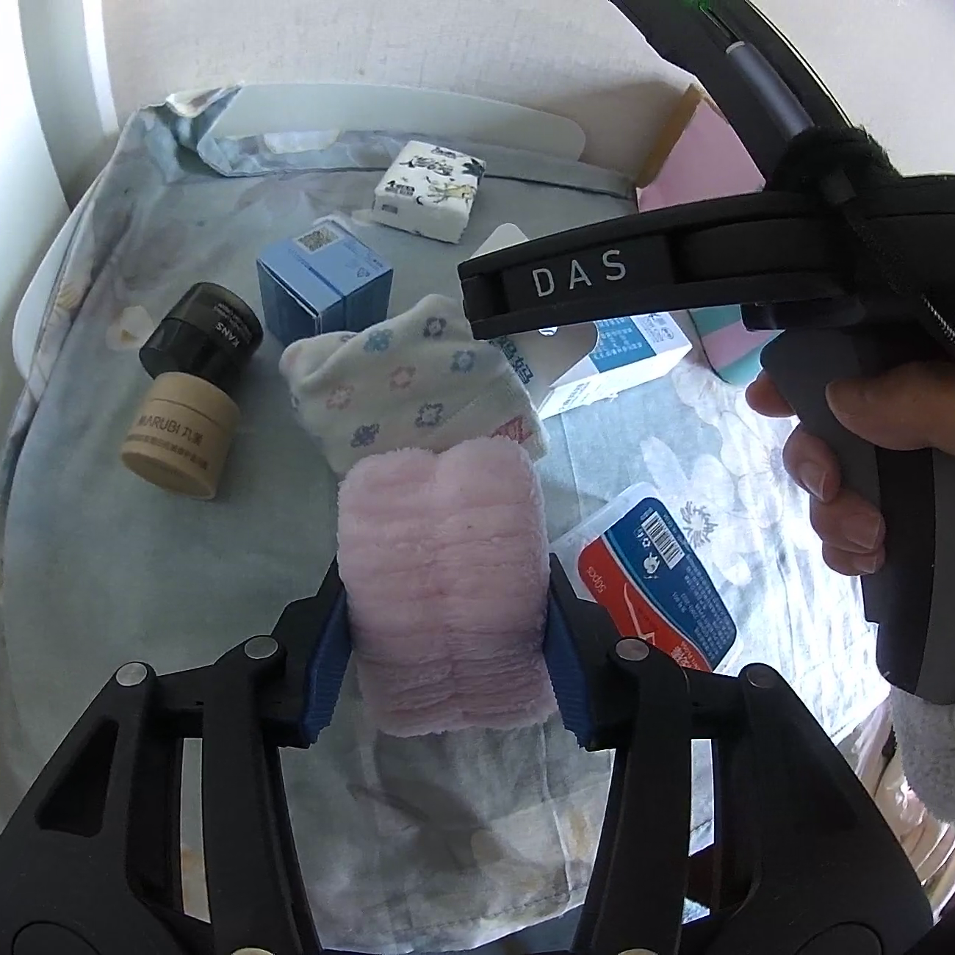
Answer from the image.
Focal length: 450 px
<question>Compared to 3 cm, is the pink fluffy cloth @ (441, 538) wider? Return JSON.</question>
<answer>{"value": true}</answer>
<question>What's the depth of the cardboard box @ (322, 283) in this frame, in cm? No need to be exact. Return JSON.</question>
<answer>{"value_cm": 16}</answer>
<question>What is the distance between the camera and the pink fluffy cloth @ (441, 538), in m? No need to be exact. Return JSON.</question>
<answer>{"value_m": 0.10}</answer>
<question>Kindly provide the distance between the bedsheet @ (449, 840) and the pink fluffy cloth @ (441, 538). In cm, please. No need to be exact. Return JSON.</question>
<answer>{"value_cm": 12}</answer>
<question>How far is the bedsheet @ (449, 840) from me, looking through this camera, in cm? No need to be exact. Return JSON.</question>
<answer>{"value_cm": 12}</answer>
